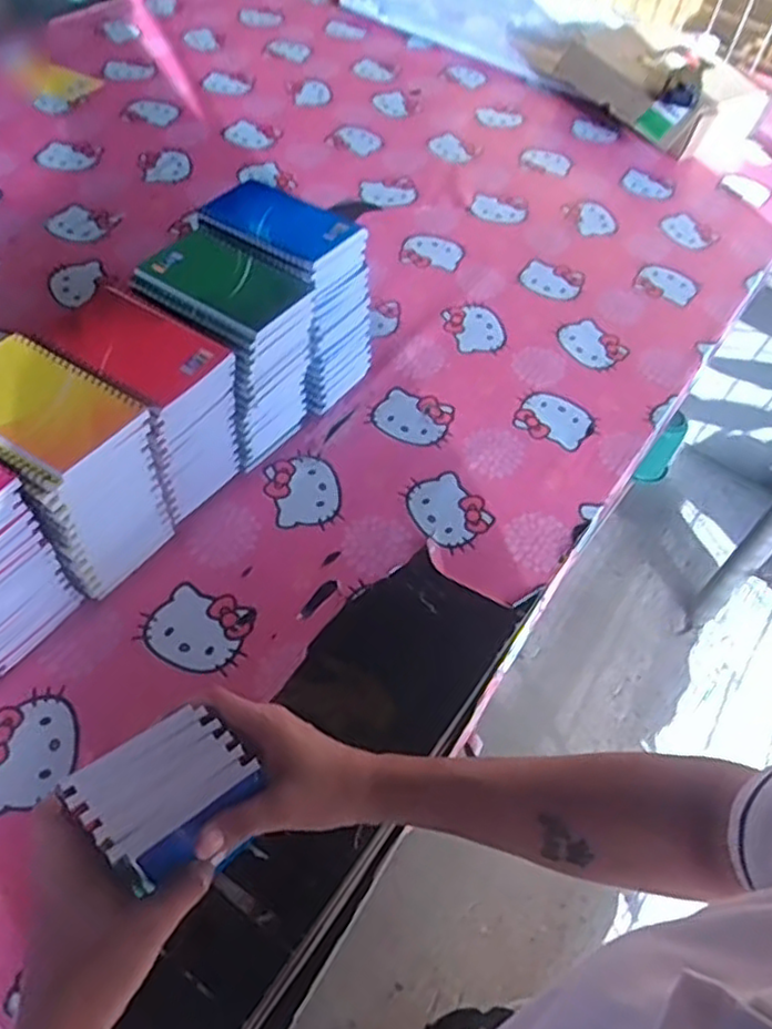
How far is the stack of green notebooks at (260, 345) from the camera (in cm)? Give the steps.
Edge pixels: (180, 237), (297, 431)
Actual span ≈ 20.9 cm
Span in the image = √((297 − 180)² + (431 − 237)²) = 227 px
Focal length ≈ 740 px
Distance from the camera = focal length × actual span / span in the image = 740 × 20.9 / 227 = 68.1 cm
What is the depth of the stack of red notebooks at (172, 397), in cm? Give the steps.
Edge pixels: (99, 290), (232, 478)
Actual span ≈ 19.7 cm
Span in the image = √((232 − 99)² + (478 − 290)²) = 230 px
Distance from the camera = focal length × actual span / span in the image = 740 × 19.7 / 230 = 63.4 cm
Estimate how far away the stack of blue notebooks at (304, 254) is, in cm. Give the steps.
Edge pixels: (241, 183), (356, 384)
Actual span ≈ 22.8 cm
Span in the image = √((356 − 241)² + (384 − 183)²) = 232 px
Distance from the camera = focal length × actual span / span in the image = 740 × 22.8 / 232 = 72.7 cm
